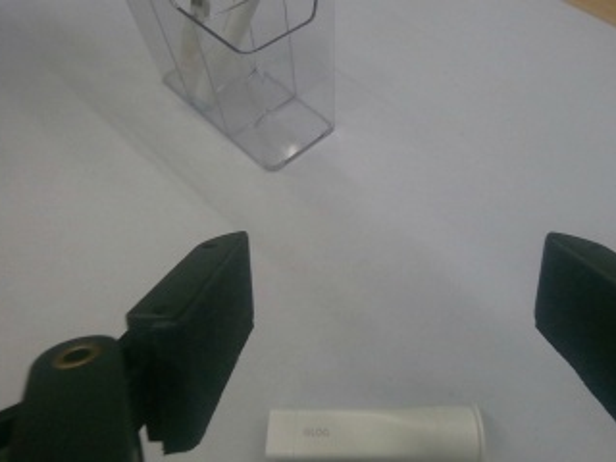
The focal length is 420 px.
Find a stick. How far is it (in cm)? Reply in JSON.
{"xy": [376, 434], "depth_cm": 16.8}
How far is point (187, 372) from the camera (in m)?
0.065
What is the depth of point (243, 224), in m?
0.245
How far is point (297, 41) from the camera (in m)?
0.207
